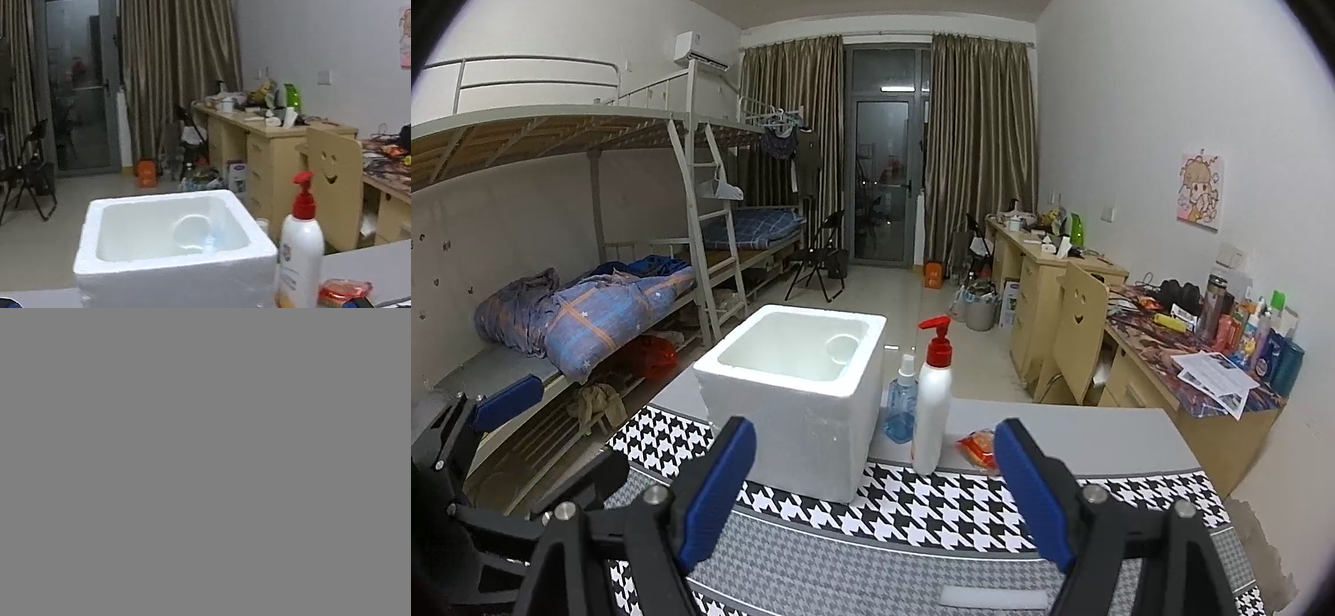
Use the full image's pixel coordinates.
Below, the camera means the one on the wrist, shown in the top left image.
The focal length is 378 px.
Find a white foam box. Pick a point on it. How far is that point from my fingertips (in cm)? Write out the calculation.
Where the fingertips would meet: pixel (179, 289), depth ≈ 13.1 cm
White foam box: pixel (178, 285), depth ≈ 30.6 cm
Forward = object depth - fingertip depth = 30.6 - 13.1 = 17.5 cm
Right of the fingertips ≈ -0.1 cm
Down from the fingertips ≈ 4.4 cm
Total distance = sqrt(forward^2 + right^2 + down^2) = sqrt(17.5^2 + (-0.1)^2 + 4.4^2) = 18.0 cm
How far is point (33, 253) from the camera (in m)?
2.306
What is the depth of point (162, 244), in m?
0.465
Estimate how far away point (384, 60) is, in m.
1.635
